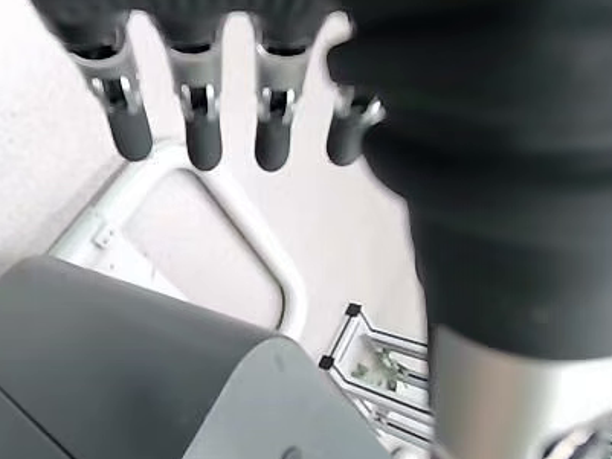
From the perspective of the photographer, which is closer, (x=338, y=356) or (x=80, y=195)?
(x=80, y=195)

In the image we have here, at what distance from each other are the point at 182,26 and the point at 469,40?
78 mm

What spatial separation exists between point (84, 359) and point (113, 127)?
0.26 metres

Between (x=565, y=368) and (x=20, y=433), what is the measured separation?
0.38 metres

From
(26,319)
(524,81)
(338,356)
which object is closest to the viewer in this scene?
(524,81)

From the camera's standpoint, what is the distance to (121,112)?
155 mm

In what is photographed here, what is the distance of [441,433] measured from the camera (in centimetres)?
7.3

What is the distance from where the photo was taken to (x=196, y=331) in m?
0.34

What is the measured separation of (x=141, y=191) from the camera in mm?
742

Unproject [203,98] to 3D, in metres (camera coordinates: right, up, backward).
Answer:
(-0.035, 0.044, -0.166)

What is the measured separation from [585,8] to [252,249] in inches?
37.50

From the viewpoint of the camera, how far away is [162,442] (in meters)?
0.27

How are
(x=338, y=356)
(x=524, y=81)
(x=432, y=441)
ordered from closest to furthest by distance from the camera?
1. (x=524, y=81)
2. (x=432, y=441)
3. (x=338, y=356)

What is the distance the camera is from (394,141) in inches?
2.57

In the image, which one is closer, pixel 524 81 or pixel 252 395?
pixel 524 81

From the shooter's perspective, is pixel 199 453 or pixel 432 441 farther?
pixel 199 453

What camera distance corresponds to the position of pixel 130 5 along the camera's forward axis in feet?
0.27

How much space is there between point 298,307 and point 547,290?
1047 mm

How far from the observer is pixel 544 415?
0.06 m

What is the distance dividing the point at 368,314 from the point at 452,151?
1429mm

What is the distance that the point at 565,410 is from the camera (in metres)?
0.06

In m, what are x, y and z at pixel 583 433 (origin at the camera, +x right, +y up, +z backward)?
(0.037, -0.027, -0.064)

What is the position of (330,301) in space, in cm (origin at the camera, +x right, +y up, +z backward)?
(6.5, -19.1, -127.1)
